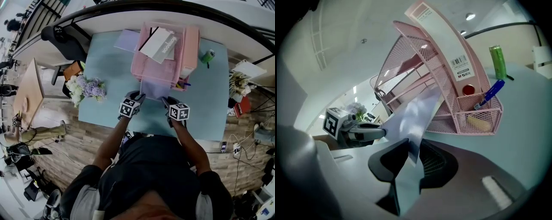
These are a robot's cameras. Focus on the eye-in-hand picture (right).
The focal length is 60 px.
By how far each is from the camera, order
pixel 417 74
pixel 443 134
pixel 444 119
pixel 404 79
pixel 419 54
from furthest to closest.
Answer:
pixel 404 79
pixel 417 74
pixel 444 119
pixel 443 134
pixel 419 54

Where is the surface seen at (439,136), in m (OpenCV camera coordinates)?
(0.076, 0.090, 0.182)

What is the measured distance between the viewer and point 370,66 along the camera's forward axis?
85.88 inches

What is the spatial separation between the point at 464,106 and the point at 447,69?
0.105 m

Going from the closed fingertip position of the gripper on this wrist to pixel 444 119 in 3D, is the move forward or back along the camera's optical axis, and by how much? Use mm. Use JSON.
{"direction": "forward", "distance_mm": 117}

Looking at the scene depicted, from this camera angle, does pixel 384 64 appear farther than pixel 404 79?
No

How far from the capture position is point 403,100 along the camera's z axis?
36.05 inches

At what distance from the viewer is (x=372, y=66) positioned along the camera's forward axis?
2253 millimetres

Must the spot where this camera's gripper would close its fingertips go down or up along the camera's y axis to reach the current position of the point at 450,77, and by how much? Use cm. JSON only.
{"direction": "up", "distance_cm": 12.3}

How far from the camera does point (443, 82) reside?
0.353 ft

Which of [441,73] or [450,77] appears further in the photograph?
[450,77]

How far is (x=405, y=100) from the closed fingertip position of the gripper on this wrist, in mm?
813

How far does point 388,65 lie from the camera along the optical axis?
0.145 meters

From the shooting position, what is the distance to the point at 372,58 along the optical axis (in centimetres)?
211.3

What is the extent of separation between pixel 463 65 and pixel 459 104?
98 mm

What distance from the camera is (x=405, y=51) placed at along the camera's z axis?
125 mm

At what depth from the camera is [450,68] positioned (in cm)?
11.8

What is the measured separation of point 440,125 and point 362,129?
237mm

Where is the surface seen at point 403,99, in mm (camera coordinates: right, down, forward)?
(-155, -106, 907)

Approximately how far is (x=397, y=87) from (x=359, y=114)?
603mm

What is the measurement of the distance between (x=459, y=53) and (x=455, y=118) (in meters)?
0.132

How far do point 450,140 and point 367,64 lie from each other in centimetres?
337.4

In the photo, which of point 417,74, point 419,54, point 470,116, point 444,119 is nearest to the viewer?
point 419,54

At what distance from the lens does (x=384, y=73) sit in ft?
0.571

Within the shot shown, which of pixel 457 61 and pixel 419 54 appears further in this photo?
pixel 457 61

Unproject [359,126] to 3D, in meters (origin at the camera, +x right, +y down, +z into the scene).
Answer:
(-0.172, 0.062, 0.163)

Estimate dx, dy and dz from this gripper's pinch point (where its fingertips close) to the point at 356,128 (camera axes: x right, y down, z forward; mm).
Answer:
(-155, 7, 33)
